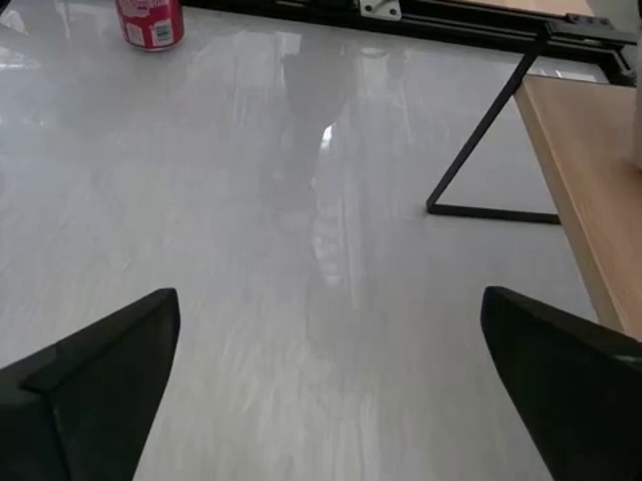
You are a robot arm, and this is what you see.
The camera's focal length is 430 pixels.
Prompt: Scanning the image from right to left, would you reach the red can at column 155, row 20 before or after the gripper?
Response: after

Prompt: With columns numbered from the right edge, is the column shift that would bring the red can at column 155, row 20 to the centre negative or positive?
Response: negative

